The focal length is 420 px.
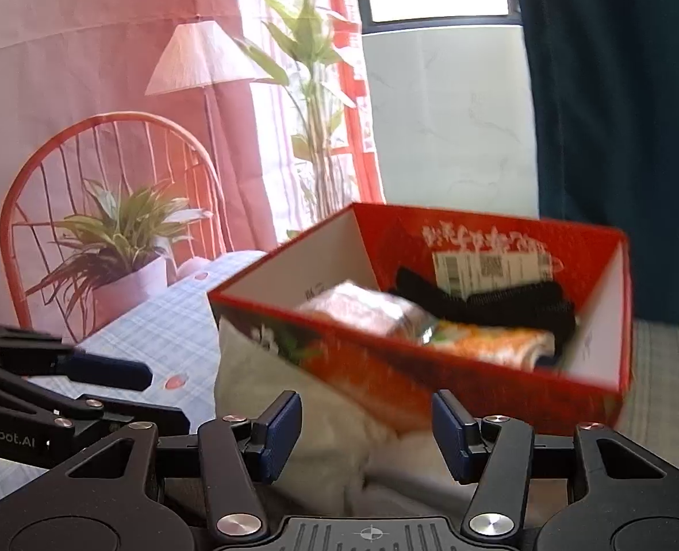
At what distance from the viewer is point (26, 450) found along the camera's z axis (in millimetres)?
115

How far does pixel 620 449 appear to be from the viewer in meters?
0.069

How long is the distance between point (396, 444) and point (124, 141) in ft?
1.916

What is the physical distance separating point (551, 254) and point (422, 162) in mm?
1738

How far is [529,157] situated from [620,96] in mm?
1644

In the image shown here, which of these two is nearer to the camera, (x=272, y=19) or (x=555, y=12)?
(x=555, y=12)

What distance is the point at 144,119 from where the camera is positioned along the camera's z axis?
0.593 m

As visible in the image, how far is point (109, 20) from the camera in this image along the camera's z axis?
0.496 m

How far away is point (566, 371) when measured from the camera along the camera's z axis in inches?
11.95

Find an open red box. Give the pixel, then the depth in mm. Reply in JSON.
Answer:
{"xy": [502, 385], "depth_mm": 209}

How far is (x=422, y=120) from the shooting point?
1923 millimetres

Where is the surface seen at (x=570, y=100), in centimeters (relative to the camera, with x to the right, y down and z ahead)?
(24.6, -19.4, 38.9)

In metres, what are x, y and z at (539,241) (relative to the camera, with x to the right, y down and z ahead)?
(0.190, -0.034, 0.381)

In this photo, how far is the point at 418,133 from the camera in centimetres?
196.0

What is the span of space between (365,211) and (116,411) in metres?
0.371

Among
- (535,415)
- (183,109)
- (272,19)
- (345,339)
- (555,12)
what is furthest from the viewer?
(272,19)

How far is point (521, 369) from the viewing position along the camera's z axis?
19.9cm

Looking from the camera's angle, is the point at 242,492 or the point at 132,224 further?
the point at 132,224
